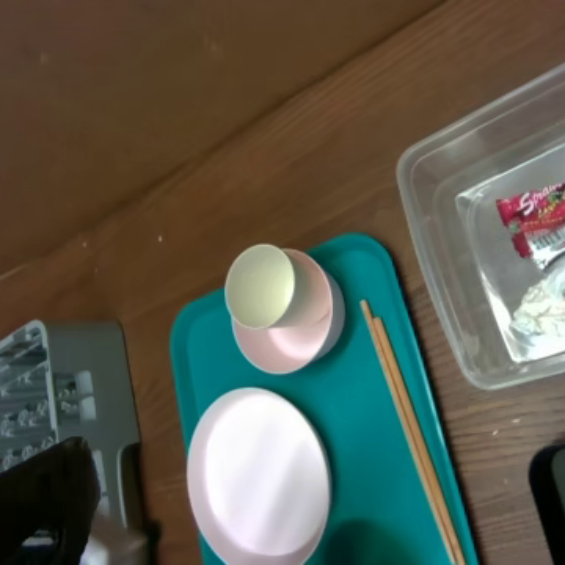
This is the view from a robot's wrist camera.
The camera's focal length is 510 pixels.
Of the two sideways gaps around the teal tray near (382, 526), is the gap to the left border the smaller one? no
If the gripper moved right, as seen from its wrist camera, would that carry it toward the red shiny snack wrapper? yes
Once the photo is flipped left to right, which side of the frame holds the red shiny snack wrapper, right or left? left
